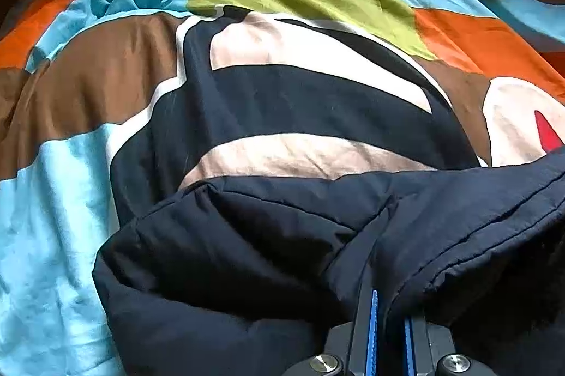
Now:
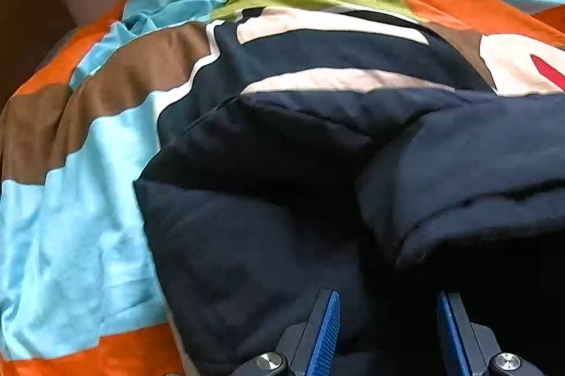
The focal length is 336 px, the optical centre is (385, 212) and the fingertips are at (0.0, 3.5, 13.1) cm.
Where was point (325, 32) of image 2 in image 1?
[312, 75]
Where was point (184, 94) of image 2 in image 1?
[141, 126]
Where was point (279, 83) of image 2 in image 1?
[249, 150]
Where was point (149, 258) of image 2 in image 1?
[107, 325]
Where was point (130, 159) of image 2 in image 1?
[82, 201]
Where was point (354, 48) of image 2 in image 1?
[342, 107]
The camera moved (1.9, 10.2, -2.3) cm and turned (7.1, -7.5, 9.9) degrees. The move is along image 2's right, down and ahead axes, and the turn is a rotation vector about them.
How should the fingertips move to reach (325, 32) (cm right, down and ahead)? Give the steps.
In image 1: (312, 75)
Lens distortion: too large to triangulate
Depth by eye ≈ 27.6 cm
Right of the camera ≈ -5.6 cm
Down from the camera ≈ -16.6 cm
Offset = (right, down, depth) - fingertips = (-5.6, -16.6, 27.6) - (0.0, 3.5, 13.1) = (-5.6, -20.1, 14.5) cm
Would the fingertips close on that exact spot? no
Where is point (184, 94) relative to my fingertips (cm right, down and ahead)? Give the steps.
In image 1: (141, 126)
Lens distortion: too large to triangulate
Depth by eye ≈ 25.1 cm
Right of the camera ≈ -18.2 cm
Down from the camera ≈ -10.7 cm
Offset = (right, down, depth) - fingertips = (-18.2, -10.7, 25.1) - (0.0, 3.5, 13.1) = (-18.2, -14.2, 12.0) cm
Would the fingertips close on that exact spot? no
